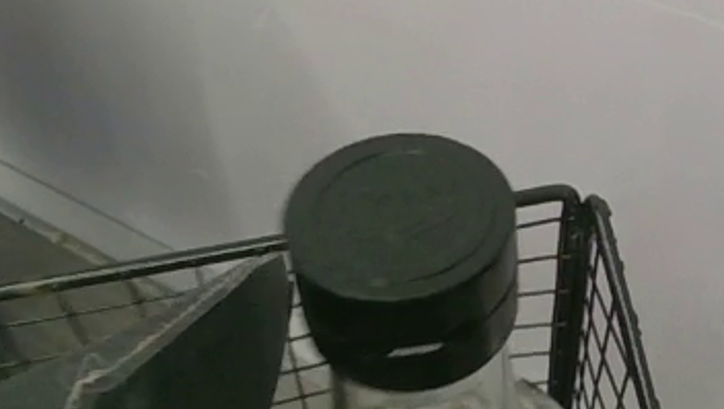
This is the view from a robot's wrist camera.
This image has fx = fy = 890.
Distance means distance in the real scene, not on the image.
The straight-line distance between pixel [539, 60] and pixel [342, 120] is 10.7 centimeters.
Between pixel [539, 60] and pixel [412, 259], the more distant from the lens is pixel [539, 60].
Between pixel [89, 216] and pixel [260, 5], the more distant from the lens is pixel [89, 216].
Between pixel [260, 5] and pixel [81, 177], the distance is 23.5 centimeters.
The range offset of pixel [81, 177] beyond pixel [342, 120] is 17.8 centimeters.
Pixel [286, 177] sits 42.2 centimeters from the camera.
